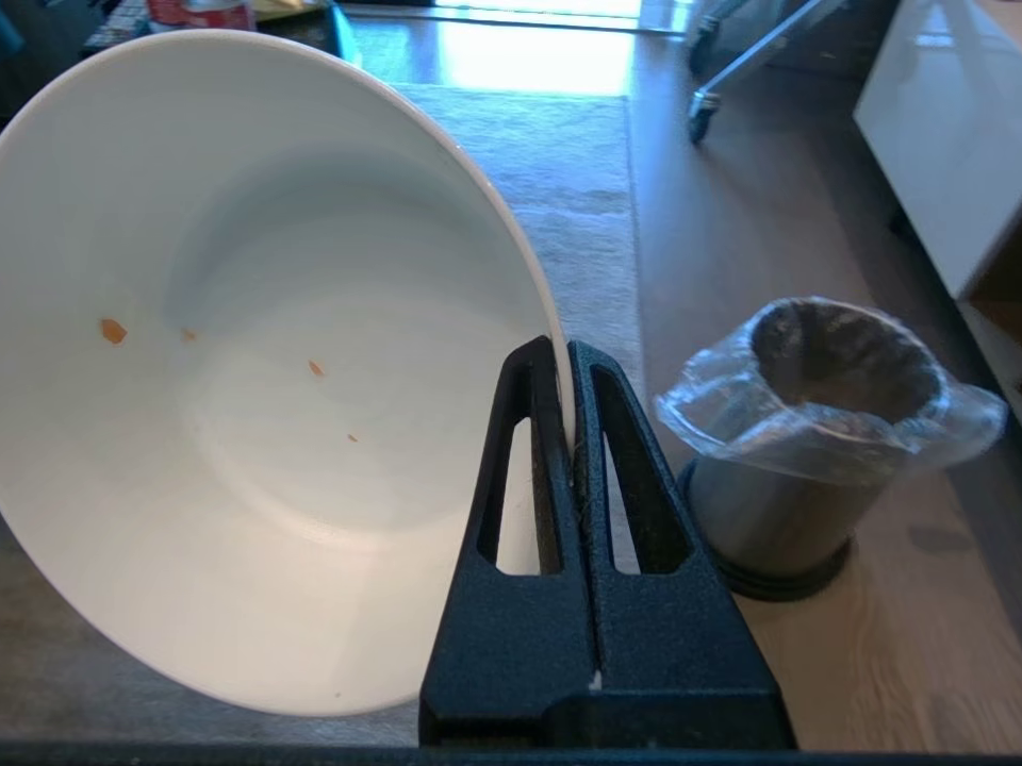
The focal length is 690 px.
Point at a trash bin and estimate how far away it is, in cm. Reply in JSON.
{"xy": [813, 446], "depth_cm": 64.1}
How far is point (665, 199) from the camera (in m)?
1.414
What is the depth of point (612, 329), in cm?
115.0
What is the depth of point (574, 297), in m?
1.196
